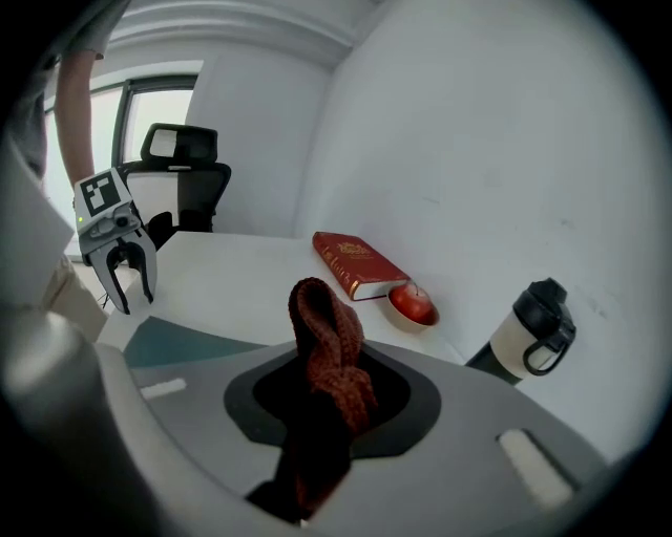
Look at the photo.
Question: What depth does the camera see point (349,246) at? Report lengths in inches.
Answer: 19.2 in from the camera.

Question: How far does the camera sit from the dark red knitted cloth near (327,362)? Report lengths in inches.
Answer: About 2.7 in.

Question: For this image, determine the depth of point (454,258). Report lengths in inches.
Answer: Maybe 11.7 in.

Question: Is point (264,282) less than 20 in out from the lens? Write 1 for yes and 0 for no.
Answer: 1

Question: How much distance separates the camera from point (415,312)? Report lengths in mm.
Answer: About 269 mm from the camera.

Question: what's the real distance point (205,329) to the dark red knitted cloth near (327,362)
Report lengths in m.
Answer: The distance is about 0.215 m.

